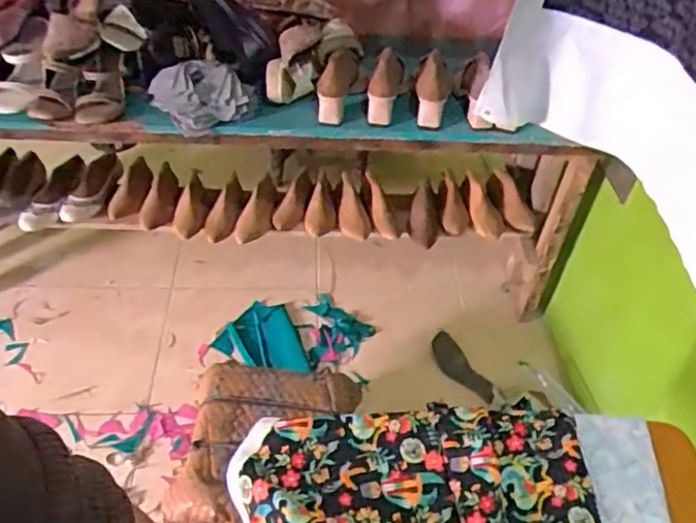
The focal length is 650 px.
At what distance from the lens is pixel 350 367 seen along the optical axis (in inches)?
63.18

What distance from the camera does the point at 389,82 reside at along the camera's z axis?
128.3cm

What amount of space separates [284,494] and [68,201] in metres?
1.162

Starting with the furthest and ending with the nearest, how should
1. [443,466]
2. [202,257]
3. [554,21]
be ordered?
[202,257]
[554,21]
[443,466]

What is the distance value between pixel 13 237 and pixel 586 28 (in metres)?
1.534

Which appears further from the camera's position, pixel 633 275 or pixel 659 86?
pixel 633 275

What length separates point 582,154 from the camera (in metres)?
1.353

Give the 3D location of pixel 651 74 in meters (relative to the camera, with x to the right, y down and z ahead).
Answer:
(0.580, -0.356, 1.238)

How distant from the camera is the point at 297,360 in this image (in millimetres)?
1639

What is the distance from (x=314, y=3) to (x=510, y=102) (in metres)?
0.455

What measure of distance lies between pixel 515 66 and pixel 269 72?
0.489 meters

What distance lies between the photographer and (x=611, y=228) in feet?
4.939

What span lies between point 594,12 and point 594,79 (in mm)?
130

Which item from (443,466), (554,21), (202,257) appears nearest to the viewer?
(443,466)

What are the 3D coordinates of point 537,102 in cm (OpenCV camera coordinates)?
(38.0, -31.8, 129.8)

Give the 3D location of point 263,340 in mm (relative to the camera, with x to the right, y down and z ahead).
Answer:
(-215, 202, 1655)

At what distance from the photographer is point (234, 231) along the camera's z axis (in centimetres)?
158.2

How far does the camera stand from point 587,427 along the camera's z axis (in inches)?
28.07

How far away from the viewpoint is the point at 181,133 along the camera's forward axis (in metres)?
1.273

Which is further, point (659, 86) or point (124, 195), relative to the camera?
point (124, 195)

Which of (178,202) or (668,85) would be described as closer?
(668,85)

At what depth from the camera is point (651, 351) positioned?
5.478 ft

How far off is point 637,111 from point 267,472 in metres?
1.030
